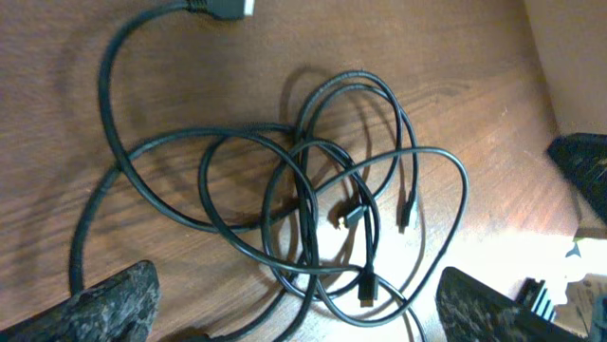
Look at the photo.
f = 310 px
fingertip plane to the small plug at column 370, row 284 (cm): 11.1
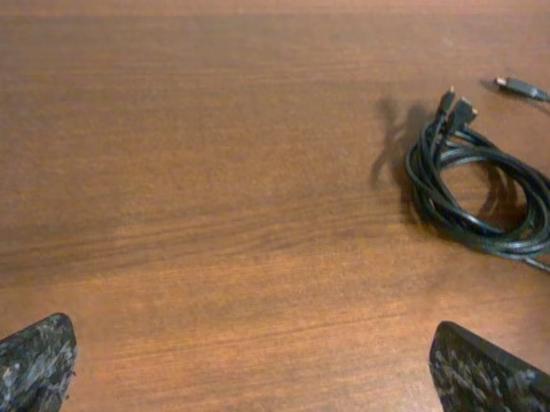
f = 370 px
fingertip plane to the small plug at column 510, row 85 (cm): 33.2
